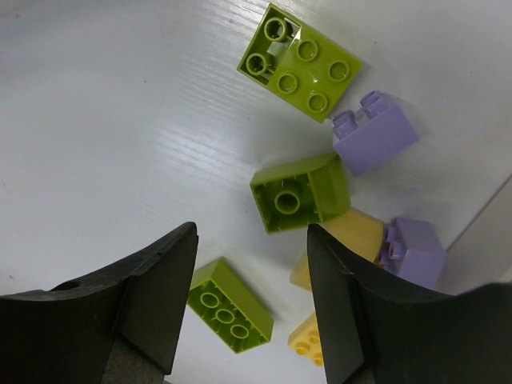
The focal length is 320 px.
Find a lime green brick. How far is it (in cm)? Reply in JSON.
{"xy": [289, 58], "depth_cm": 13.6}
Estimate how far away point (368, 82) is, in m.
0.153
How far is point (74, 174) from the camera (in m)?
0.210
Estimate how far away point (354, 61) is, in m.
0.133
